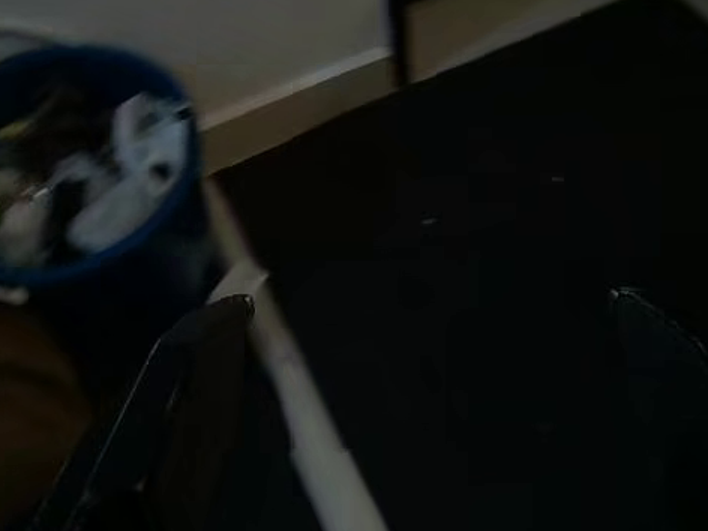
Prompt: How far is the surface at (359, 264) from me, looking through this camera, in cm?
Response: It's roughly 89.7 cm from the lens.

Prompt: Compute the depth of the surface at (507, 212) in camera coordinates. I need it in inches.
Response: Depth: 35.4 in.

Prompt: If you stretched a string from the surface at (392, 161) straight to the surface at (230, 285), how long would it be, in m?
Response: roughly 0.317 m

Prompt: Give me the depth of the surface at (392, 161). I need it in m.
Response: Close to 0.965 m.

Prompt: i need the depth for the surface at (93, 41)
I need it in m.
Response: That's 0.741 m.

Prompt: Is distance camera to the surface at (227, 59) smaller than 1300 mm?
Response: Yes.

